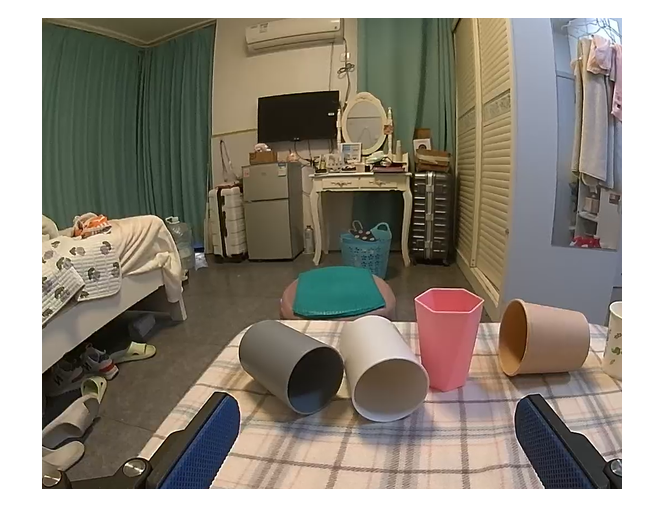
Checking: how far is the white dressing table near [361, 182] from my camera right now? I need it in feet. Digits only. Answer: 8.1
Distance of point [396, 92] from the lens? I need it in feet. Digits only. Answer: 8.6
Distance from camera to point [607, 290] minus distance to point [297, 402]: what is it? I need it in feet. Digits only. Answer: 3.0
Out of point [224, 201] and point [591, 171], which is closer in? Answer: point [591, 171]
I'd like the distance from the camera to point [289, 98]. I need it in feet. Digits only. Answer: 9.1
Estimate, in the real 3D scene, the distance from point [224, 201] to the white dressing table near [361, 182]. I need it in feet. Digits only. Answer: 3.8
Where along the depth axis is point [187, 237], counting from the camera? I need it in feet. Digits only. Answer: 9.3
